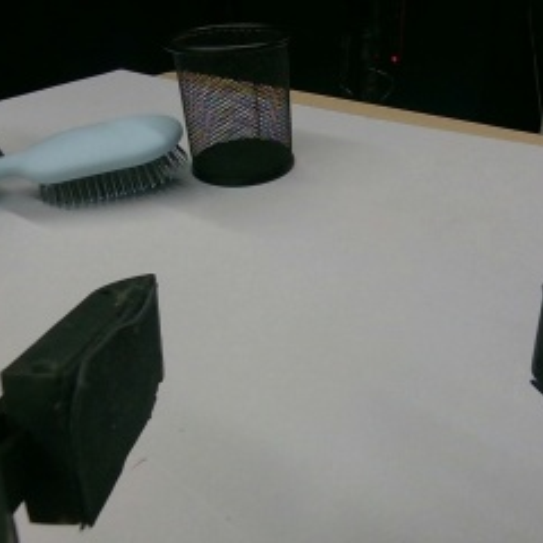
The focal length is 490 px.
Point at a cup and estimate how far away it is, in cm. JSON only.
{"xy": [229, 57], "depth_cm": 31.5}
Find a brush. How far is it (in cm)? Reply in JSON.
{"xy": [107, 161], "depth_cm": 32.5}
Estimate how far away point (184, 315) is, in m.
0.251
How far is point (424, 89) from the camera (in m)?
1.877
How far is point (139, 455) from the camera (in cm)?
18.6
